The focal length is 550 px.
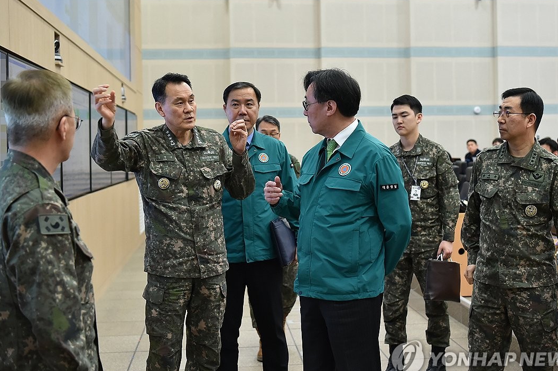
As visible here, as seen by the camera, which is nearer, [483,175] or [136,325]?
[483,175]

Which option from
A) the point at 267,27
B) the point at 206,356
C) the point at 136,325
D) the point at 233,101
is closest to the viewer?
the point at 206,356

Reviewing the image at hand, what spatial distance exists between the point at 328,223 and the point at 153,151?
949 millimetres

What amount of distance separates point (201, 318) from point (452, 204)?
1.92 metres

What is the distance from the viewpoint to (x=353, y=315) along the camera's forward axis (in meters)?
2.25

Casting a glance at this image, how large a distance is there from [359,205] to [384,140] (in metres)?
10.4

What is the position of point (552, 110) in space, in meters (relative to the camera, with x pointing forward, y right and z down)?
(12.97, 6.39, -1.75)

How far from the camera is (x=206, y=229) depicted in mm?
2625

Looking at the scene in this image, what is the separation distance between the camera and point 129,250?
27.9ft

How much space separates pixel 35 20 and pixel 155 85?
1.73 metres

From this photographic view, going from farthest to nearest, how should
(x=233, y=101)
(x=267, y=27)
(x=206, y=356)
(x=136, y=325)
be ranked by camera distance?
(x=267, y=27), (x=136, y=325), (x=233, y=101), (x=206, y=356)

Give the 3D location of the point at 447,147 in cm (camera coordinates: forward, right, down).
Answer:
(1289, 392, -88)

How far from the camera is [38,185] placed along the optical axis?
147 centimetres

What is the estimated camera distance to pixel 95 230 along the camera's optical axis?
5769mm

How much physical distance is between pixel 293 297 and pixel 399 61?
9.54m

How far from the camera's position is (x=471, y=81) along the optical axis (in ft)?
42.0

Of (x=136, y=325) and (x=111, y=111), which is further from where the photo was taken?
(x=136, y=325)

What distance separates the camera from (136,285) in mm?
6622

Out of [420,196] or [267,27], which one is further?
[267,27]

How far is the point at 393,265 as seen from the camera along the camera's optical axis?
93.7 inches

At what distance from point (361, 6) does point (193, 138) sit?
10.5m

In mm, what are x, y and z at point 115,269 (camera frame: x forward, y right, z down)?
(7003, -2077, 1070)

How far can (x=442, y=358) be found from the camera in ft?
12.2
